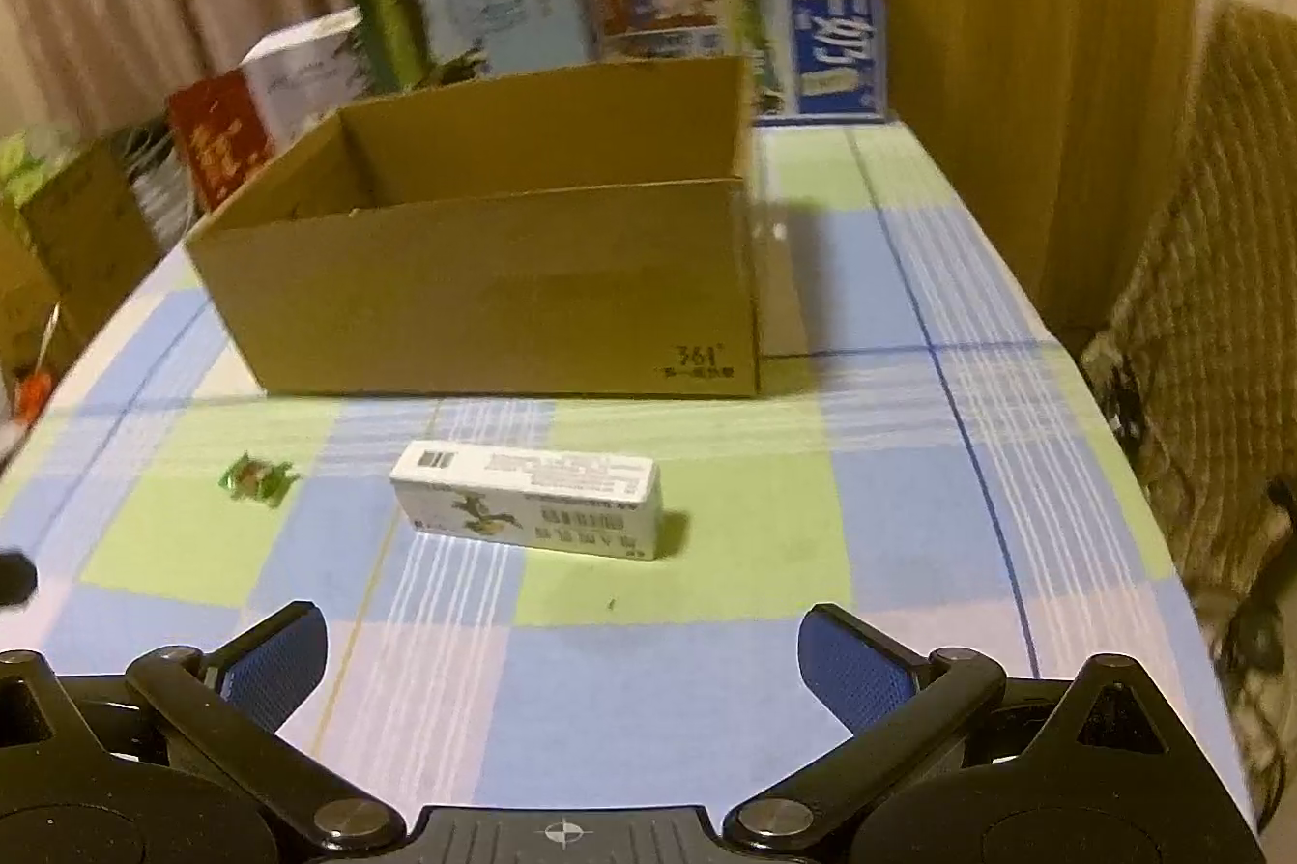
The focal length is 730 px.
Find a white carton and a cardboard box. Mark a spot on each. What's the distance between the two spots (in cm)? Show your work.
White carton: at (572, 502), depth ~ 31.0 cm
Cardboard box: at (540, 231), depth ~ 33.5 cm
Difference across the image ~ 12.6 cm
Depth difference = 33.5 - 31.0 = 2.5 cm
Total distance = sqrt(difference across the image**2 + depth difference**2) = sqrt(12.6**2 + 2.5**2) = 12.8 cm
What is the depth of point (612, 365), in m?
0.390
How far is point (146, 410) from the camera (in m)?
0.505
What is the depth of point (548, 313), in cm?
37.1
